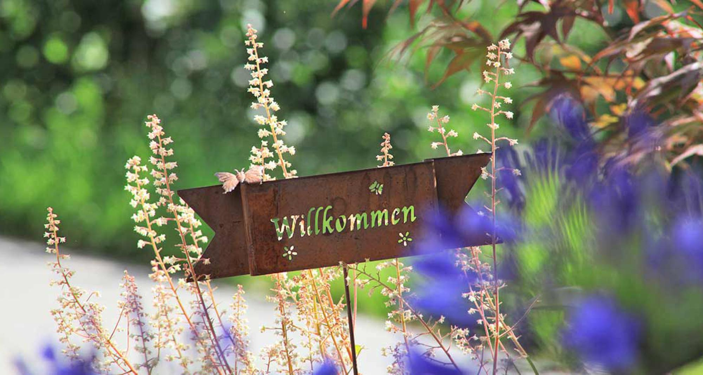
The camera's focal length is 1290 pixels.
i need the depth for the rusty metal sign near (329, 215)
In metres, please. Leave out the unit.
1.411
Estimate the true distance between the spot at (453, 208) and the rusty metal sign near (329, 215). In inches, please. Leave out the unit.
5.6
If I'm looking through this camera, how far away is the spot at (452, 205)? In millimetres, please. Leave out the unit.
1444
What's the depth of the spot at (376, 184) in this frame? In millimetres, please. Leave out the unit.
1406
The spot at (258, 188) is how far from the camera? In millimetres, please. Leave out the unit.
1382
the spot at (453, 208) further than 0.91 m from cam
yes
